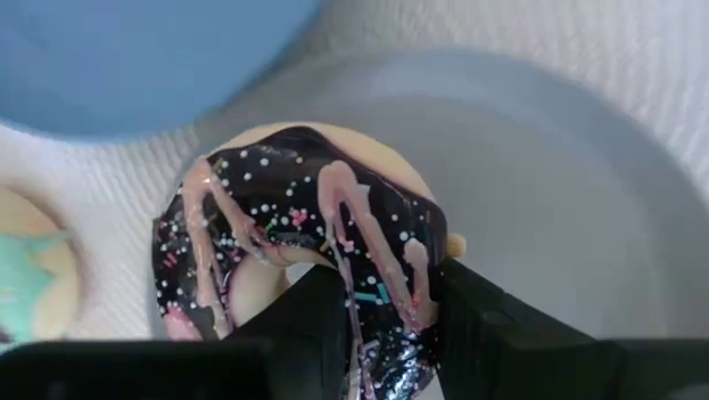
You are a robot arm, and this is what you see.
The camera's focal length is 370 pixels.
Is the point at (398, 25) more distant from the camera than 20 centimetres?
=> no
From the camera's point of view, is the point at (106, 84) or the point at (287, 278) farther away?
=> the point at (106, 84)
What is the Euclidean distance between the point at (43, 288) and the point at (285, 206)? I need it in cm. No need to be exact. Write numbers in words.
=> twelve centimetres
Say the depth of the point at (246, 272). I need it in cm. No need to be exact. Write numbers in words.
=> nine centimetres
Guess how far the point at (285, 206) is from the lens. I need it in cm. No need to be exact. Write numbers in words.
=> nine centimetres
